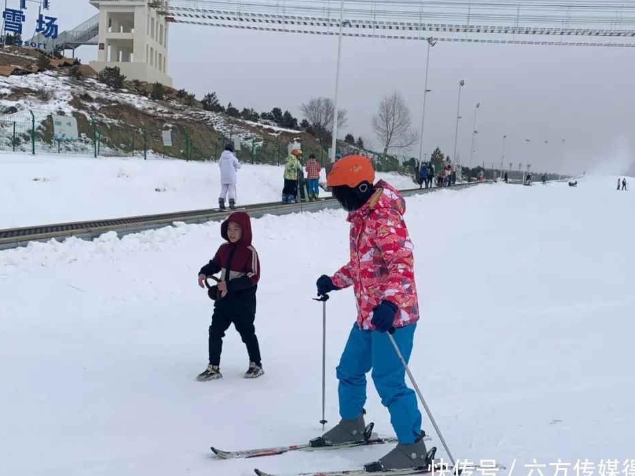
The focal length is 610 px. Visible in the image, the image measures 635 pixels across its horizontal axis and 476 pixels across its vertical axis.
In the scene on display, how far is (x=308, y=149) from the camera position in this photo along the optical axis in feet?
148

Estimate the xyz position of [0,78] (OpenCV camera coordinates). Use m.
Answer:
(-17.20, -8.68, 33.08)

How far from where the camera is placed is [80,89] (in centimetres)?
3542

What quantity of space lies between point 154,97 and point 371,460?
4189 centimetres

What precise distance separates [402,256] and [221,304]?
2469mm

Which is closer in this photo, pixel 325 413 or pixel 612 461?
pixel 612 461

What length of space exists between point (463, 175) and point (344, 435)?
77970 millimetres

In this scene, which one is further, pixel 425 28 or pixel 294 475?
pixel 425 28

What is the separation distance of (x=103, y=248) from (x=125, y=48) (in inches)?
1836

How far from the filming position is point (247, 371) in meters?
5.98

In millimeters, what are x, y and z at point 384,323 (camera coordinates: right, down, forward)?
(382, 490, 3506)

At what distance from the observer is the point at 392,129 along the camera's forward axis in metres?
64.1

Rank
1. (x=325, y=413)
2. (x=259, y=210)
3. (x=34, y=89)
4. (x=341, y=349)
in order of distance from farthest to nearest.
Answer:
(x=34, y=89)
(x=259, y=210)
(x=341, y=349)
(x=325, y=413)

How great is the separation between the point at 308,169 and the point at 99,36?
36749 mm

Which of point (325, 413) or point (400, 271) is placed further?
point (325, 413)

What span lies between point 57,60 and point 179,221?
1513 inches

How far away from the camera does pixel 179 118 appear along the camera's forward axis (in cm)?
3763

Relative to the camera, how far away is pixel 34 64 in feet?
138

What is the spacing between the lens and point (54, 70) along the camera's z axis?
4055 centimetres

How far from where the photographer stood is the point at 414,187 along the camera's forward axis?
49.3 m

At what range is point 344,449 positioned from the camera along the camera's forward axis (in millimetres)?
4228

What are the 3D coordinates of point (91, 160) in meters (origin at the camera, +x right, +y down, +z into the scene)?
(-8.27, -2.85, 22.33)

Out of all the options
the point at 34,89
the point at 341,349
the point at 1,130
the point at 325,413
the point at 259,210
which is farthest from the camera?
the point at 34,89
